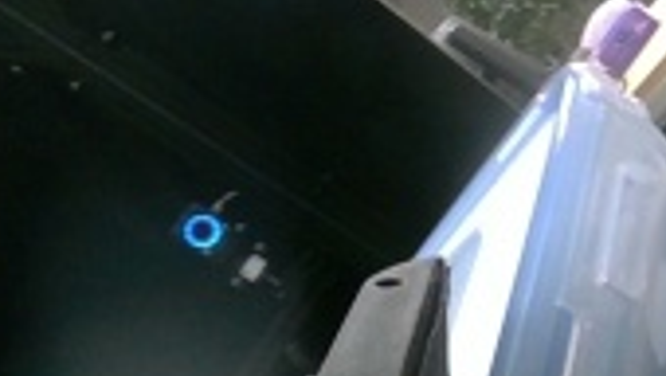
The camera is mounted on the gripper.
distance from camera to the spot at pixel <162, 60>? Answer in m.
=> approx. 1.52 metres
Does the spot at pixel <487, 56> lie farther from the camera than the spot at pixel <244, 33>? Return a boolean.
=> true
How far is the spot at pixel <21, 209> located from the spot at pixel <362, 52>? Answer in m.
=> approx. 0.60 metres
Please tell me the depth of the spot at pixel <21, 209> as seen from the camera. Answer in m.
=> approx. 1.48 metres
From the spot at pixel <554, 354>, how far is the spot at pixel <487, 56>? Answer in m.
=> approx. 2.02 metres
What's the camera's distance to the spot at pixel <554, 354>? Answer in m.
=> approx. 0.09 metres
